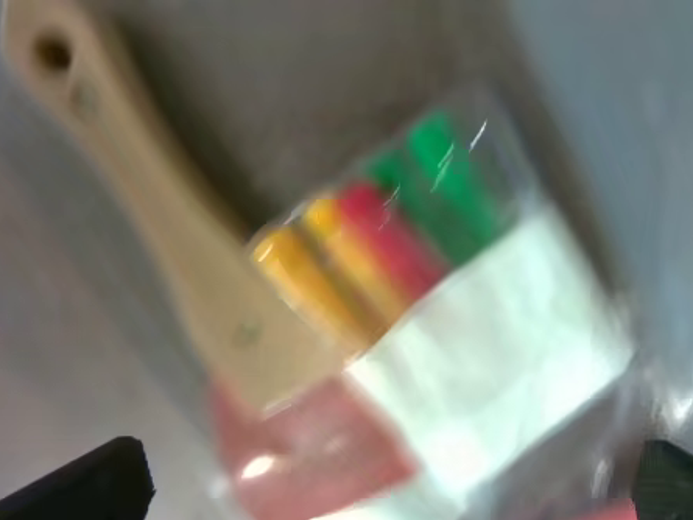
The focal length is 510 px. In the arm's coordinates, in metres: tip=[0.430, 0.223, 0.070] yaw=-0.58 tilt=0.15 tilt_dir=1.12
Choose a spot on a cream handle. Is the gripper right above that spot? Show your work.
Cream handle: pixel (56, 53)
Going straight down, the gripper lands at: (391, 322)
Offset right in the image: about -0.086 m
Offset up in the image: about 0.080 m
Image right, in the arm's axes = (cos(yaw), sin(yaw)) = (cos(-0.58), sin(-0.58)) = (0.836, -0.548)
Image up, in the arm's axes = (-sin(yaw), cos(yaw)) = (0.548, 0.836)
Move = offset right * image right + offset up * image up = -0.086 * (0.836, -0.548) + 0.080 * (0.548, 0.836) = (-0.028, 0.114) m
Target = tip + move = (0.430, 0.223) + (-0.028, 0.114) = (0.402, 0.337) m
Length of the move = sqrt((-0.028)^2 + 0.114^2) = 0.117 m
Lined up (within 0.02 m)? 0.117 >= 0.02, so no
